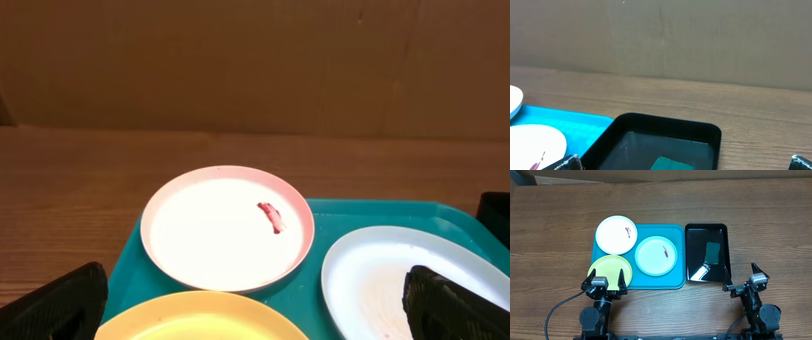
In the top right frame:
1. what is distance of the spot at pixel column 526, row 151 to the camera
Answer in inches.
14.9 in
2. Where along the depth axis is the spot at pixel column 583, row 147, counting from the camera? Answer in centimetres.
38.6 cm
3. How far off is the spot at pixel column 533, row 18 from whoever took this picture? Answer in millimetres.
702 mm
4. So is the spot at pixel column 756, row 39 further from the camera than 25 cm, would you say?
yes
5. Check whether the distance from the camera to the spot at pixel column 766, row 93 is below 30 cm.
no
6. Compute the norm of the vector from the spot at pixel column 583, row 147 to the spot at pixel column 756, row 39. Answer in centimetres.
45.7 cm
